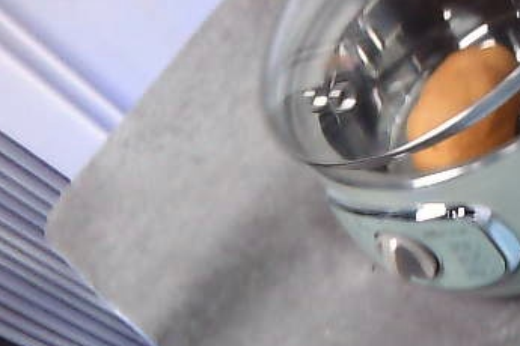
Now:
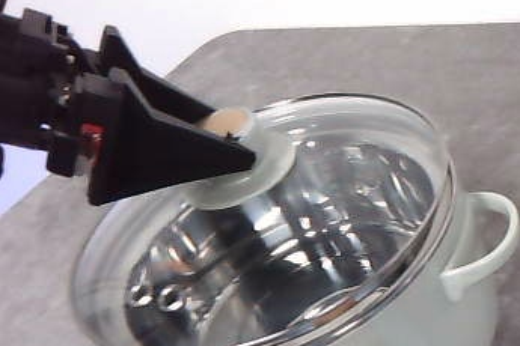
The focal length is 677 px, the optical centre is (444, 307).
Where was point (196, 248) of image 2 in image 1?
[383, 44]
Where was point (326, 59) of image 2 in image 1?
out of view
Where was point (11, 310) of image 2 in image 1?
[232, 104]
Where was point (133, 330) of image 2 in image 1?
[326, 135]
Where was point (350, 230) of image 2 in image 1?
out of view
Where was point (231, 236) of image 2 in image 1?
[419, 28]
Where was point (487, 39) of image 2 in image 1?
out of view
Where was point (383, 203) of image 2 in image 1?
out of view
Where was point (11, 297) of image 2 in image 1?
[232, 90]
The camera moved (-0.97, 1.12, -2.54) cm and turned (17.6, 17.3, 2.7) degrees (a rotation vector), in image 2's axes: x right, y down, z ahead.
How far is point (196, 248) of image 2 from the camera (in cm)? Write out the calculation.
Same point in image 1: (383, 44)
Lens distortion: small
Corrected for the turn = (383, 44) rotated by (-17.6, -17.3, -2.7) degrees = (167, 263)
Shift in x = 167 − 196 = -29 px
Pixels from centre = 167 − 444 = -277 px
Depth = (focal length × move right − pixels from centre × move ahead) ÷ shift = (677 × (-0.97) − (-277) × (-2.54)) ÷ (-29) = (-656.69 − 703.58) ÷ (-29) = -1360.27 ÷ (-29) = 46.9 cm
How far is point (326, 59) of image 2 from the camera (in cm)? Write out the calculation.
Same point in image 1: out of view, so can't triangulate
Depth by eye ≈ 87.7 cm
